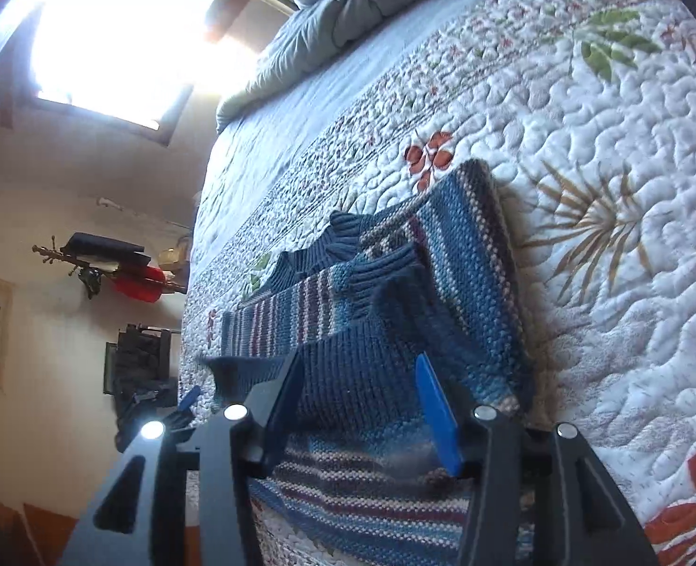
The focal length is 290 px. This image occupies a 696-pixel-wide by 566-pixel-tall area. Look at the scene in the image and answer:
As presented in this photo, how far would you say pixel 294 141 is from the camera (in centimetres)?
55.6

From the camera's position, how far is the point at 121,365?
1636mm

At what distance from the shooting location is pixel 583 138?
0.126 metres

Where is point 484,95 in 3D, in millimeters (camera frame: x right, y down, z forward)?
(119, -168, 197)

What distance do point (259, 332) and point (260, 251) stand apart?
0.648 feet

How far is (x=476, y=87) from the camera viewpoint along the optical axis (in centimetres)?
20.4

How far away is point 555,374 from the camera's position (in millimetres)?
124

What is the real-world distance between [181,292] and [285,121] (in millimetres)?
2032

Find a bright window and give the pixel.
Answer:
(122, 50)

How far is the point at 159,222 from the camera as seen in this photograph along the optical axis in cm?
235.6

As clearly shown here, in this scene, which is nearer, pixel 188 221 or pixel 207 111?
pixel 207 111

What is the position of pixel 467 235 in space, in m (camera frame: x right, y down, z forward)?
(0.071, -0.029, 0.161)

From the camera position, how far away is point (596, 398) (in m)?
0.100

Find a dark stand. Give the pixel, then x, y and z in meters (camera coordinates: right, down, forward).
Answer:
(137, 370), at (-1.529, 0.616, 1.611)

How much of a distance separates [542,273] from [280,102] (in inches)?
33.72

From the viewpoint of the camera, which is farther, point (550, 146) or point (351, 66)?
point (351, 66)

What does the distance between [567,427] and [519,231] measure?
133 millimetres

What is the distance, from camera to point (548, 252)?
5.60 inches
